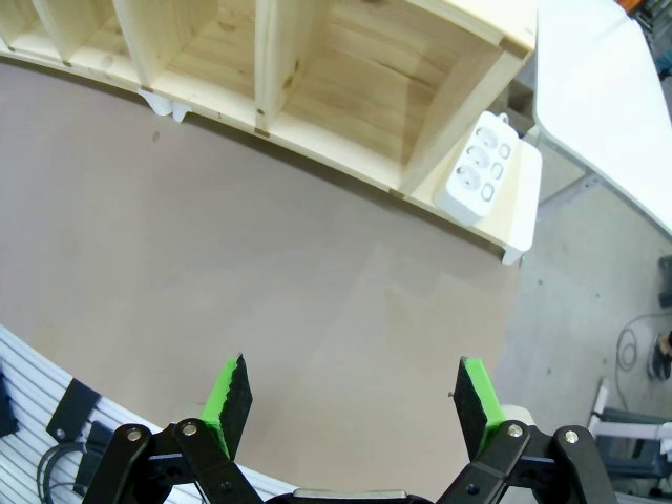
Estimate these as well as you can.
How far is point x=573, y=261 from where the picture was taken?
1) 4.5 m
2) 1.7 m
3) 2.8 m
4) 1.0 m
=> 2
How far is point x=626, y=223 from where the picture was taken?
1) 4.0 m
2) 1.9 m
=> 2
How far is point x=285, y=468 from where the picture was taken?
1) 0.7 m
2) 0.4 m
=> 2
